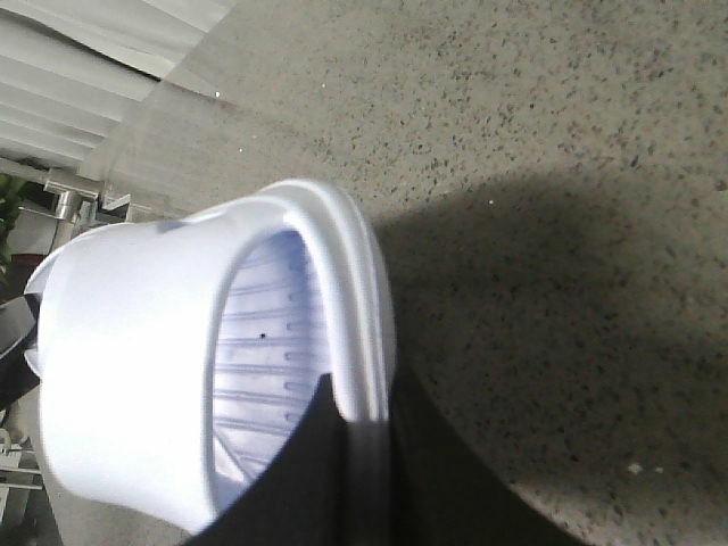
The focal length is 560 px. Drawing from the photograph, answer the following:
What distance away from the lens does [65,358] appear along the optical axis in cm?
15.2

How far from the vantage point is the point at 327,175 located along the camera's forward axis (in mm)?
341

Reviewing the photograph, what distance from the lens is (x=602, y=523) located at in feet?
0.516

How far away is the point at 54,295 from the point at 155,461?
66mm

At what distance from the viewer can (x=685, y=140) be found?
0.543 feet

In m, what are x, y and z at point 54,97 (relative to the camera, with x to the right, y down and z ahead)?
(-0.563, -0.294, 1.007)

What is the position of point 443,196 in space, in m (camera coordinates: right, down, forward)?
(0.033, -0.029, 0.248)

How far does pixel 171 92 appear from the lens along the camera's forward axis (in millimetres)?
782

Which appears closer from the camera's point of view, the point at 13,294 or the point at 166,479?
the point at 166,479

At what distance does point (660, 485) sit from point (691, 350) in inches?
1.42

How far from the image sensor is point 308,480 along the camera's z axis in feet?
0.245

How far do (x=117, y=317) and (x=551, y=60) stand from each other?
17.9 centimetres

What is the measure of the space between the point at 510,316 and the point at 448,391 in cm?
4.0

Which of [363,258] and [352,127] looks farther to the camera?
[352,127]

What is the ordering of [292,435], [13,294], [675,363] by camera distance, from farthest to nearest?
[13,294]
[675,363]
[292,435]

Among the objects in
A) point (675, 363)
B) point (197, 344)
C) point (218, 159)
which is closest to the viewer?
point (197, 344)

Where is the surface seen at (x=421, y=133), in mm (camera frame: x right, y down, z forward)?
(26, -63, 273)

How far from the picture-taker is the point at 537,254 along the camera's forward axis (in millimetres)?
198

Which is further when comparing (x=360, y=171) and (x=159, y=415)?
(x=360, y=171)

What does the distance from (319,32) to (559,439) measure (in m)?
0.336

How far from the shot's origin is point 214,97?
0.594 m

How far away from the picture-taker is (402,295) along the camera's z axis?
0.834 ft

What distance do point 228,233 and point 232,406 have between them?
56 mm
